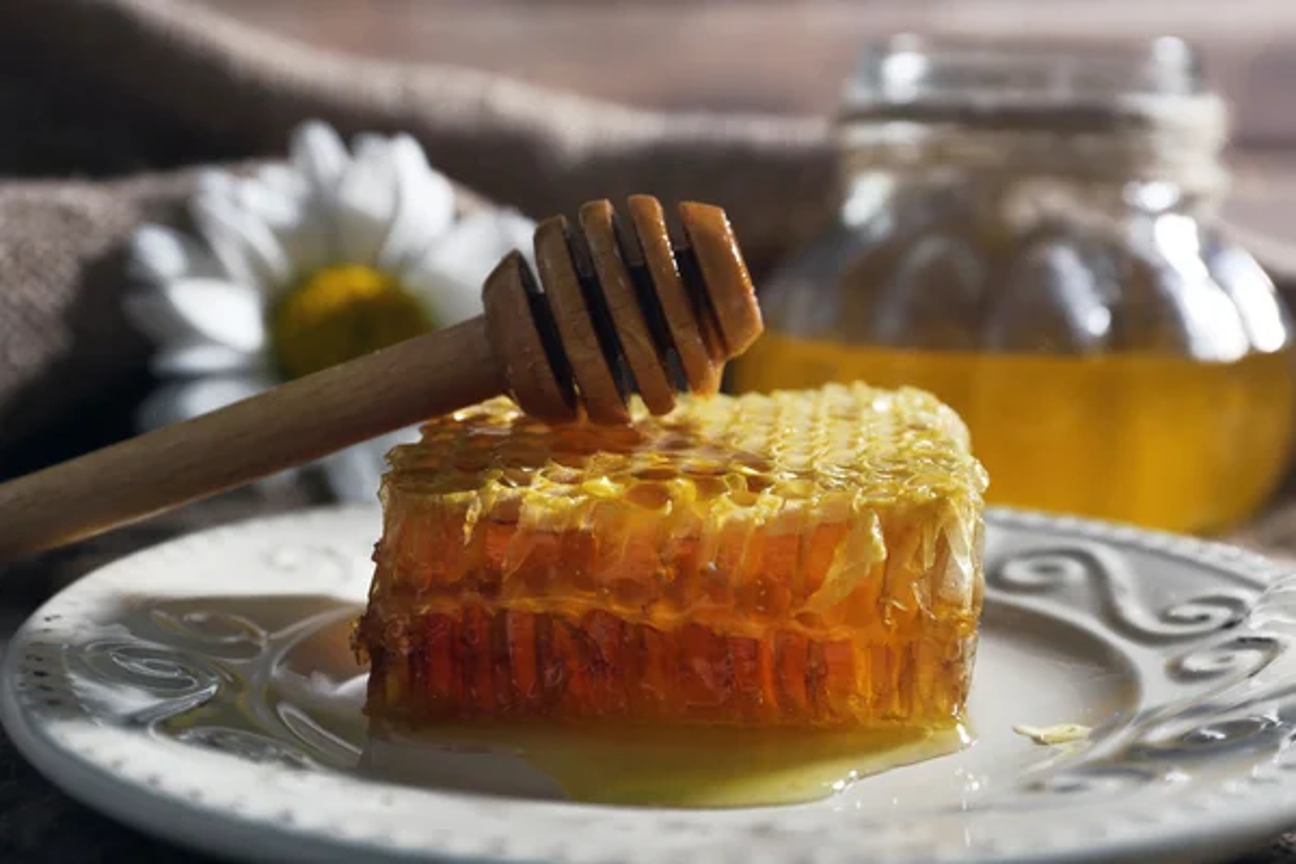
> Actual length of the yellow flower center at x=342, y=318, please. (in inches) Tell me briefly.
Probably 1 in.
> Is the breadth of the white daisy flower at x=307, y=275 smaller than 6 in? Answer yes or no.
yes
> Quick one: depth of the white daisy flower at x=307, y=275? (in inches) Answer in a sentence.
The camera is 16 in from the white daisy flower at x=307, y=275.
